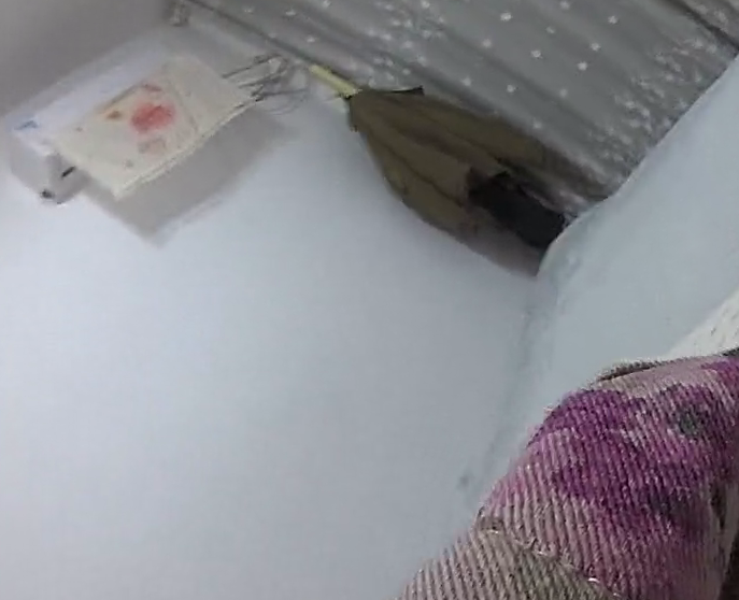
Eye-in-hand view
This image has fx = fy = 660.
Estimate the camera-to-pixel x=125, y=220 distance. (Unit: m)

2.18 meters.

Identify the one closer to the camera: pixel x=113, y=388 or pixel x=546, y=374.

Pixel x=546, y=374.

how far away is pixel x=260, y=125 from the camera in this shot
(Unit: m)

2.70 meters.

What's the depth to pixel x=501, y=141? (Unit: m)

2.50 meters.

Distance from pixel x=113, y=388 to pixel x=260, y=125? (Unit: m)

1.33 meters.

